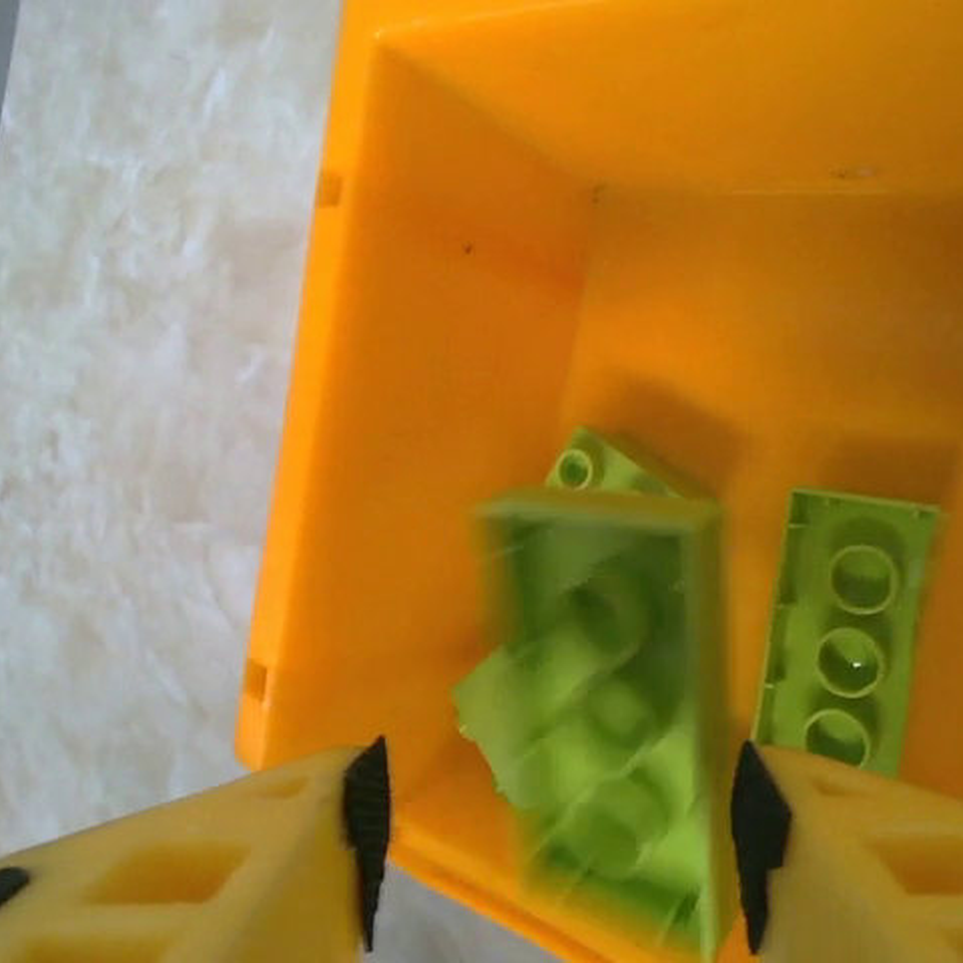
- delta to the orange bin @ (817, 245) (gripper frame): right by 5.5 cm, up by 4.6 cm and forward by 10.4 cm
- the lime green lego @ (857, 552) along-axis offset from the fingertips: 6.2 cm
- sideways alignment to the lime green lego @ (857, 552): right by 5.8 cm
